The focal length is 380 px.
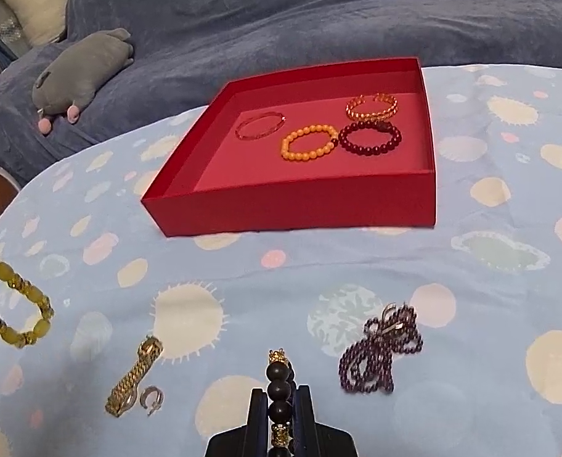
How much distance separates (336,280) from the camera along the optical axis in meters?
0.250

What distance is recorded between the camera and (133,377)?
9.78 inches

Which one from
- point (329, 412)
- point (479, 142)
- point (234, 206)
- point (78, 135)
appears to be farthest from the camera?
point (78, 135)

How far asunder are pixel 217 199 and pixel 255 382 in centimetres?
14.6

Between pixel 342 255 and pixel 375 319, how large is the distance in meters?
0.061

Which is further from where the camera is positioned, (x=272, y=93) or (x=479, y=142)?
(x=272, y=93)

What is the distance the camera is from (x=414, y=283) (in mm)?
233

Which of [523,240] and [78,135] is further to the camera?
[78,135]

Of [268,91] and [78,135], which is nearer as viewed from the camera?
[268,91]

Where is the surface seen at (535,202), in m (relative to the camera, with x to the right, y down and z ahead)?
(0.201, -0.031, 0.258)

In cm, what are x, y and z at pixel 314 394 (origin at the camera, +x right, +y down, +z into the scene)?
(2.0, 9.4, 20.4)

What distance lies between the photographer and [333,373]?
8.25 inches

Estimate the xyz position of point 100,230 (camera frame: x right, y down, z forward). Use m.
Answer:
(-0.210, -0.005, 0.413)

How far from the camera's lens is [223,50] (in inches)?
38.98

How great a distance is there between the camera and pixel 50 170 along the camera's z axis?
66.2 cm

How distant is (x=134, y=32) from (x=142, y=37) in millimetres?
59

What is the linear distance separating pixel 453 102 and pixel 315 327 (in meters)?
0.323

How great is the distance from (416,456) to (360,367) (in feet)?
0.203

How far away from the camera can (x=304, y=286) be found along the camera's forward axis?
25.6 cm

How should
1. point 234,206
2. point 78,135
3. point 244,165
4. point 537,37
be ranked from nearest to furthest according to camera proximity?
point 234,206, point 244,165, point 537,37, point 78,135

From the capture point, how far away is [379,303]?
0.235 meters

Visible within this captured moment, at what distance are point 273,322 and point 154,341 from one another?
0.310 ft

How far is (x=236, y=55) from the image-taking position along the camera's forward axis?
0.934 metres
